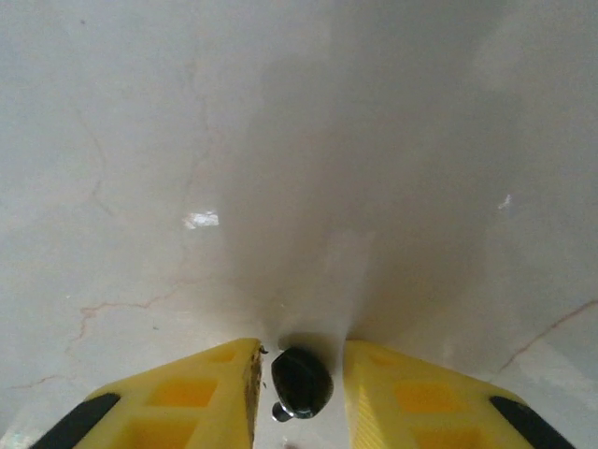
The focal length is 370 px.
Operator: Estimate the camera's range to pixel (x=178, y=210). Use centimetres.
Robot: 7.5 centimetres.
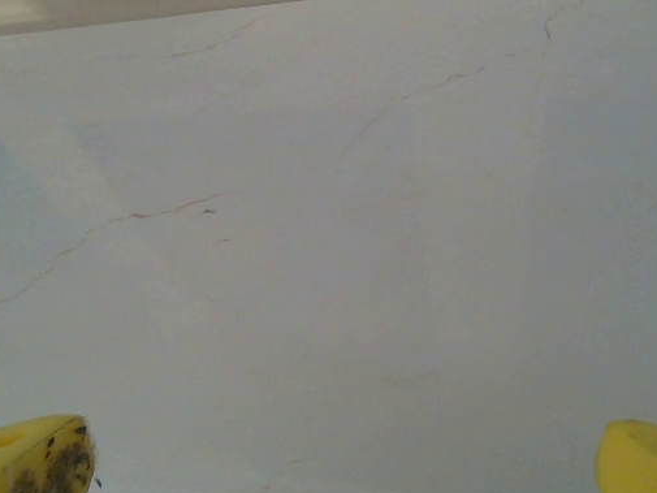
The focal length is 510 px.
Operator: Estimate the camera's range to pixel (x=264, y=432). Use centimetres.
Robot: 17.7 centimetres.
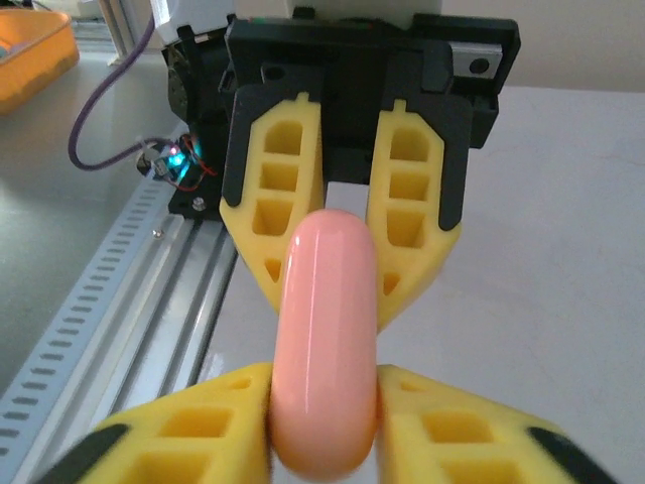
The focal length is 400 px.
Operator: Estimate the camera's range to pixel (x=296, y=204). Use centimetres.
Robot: 11.0 centimetres.
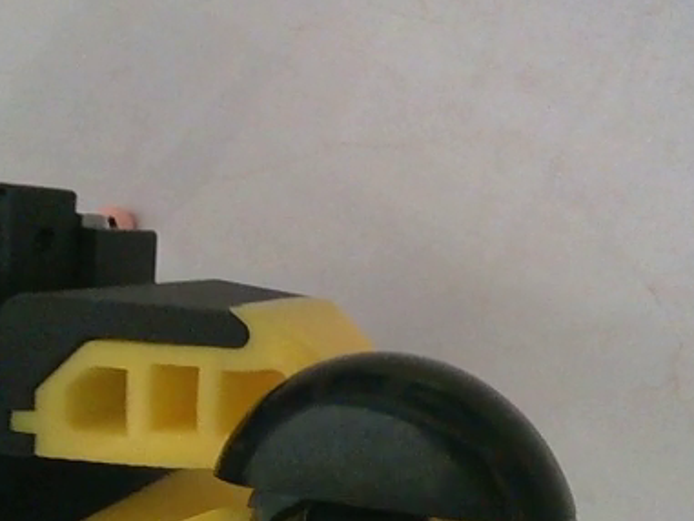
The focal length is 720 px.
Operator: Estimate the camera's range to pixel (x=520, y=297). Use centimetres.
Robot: 22.8 centimetres.
